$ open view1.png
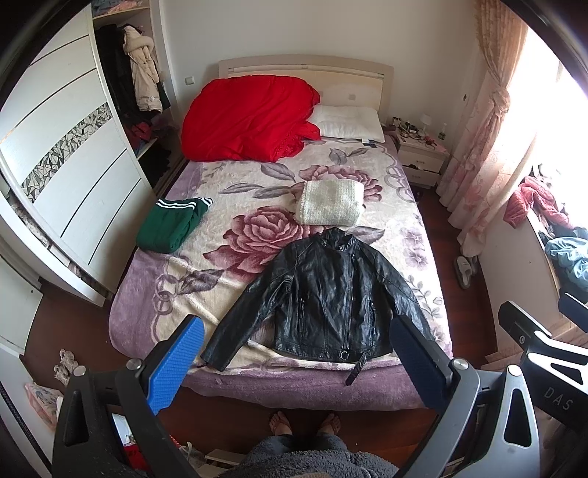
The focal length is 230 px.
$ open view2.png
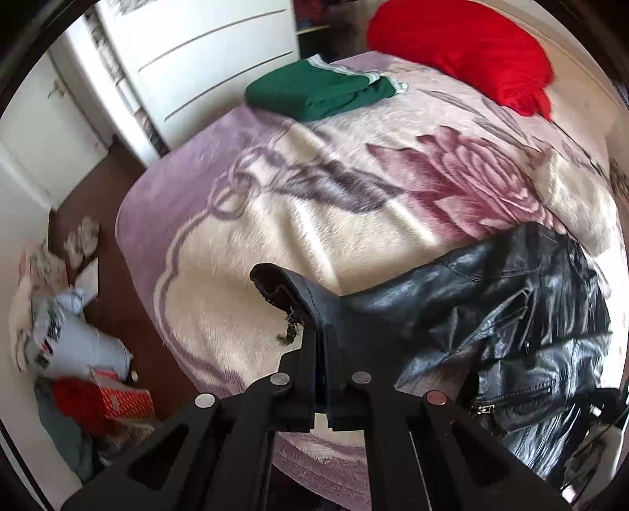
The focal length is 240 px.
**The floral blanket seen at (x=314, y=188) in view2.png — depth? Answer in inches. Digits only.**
14.6

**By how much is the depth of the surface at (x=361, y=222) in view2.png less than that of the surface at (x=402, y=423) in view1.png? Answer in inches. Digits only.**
20.4

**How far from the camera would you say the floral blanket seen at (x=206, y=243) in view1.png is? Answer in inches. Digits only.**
37.1

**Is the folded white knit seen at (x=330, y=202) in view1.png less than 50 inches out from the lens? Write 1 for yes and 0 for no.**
1

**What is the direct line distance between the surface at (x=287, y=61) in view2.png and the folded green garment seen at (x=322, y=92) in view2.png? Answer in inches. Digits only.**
35.5

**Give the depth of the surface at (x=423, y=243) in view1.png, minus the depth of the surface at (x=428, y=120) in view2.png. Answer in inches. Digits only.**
19.3

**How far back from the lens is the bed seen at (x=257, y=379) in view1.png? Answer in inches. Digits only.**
25.5

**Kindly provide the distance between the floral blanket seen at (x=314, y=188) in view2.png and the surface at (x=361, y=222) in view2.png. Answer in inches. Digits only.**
3.8

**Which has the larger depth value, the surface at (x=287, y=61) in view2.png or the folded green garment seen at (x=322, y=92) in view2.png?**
surface at (x=287, y=61) in view2.png

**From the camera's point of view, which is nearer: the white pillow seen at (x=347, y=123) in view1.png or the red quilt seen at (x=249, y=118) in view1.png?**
red quilt

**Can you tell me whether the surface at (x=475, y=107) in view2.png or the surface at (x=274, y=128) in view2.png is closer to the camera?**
surface at (x=274, y=128) in view2.png

